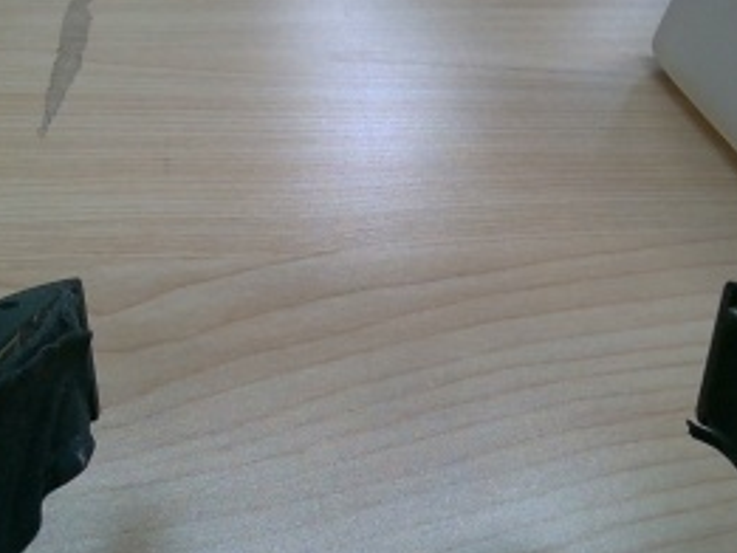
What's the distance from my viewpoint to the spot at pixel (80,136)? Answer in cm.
17.2

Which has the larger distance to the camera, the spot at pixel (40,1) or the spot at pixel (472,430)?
spot at pixel (40,1)

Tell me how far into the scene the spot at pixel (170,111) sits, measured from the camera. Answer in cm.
18.5

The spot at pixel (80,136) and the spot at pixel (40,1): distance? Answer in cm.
8.4

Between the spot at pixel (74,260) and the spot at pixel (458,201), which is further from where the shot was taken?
spot at pixel (458,201)

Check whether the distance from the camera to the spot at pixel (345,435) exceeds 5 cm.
Yes.

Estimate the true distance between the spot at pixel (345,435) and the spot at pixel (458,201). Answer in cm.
8.1

